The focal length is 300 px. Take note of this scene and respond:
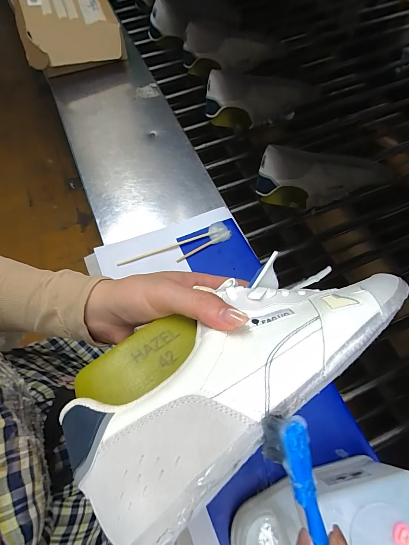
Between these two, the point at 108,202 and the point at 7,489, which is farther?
the point at 108,202

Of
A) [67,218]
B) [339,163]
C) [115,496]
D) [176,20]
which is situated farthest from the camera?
[67,218]

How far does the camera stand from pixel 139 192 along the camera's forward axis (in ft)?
1.874

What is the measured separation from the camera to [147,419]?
0.150 metres

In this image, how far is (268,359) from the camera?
171 millimetres

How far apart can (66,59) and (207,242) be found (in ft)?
1.987

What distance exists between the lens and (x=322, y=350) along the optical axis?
0.174 metres

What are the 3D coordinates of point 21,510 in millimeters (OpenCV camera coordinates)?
(-109, 142, 175)

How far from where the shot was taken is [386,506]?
10.91 inches

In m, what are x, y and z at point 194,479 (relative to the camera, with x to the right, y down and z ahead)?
(-0.004, 0.093, 0.134)

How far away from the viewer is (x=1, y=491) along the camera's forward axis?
0.174m

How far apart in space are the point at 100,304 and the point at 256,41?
2.799 ft

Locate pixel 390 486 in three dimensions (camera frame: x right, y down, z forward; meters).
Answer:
(0.177, 0.203, 0.285)

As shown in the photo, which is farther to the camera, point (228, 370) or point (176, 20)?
point (176, 20)

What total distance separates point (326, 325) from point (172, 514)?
127 mm

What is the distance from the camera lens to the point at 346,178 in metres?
0.558

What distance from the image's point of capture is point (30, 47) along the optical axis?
0.662m

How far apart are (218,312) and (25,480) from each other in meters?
0.162

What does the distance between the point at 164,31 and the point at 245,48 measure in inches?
8.66

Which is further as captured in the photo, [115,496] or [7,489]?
[7,489]

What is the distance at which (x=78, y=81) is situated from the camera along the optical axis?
734 millimetres

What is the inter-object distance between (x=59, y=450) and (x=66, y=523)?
0.213 ft

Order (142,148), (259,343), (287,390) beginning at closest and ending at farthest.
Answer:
(287,390) < (259,343) < (142,148)
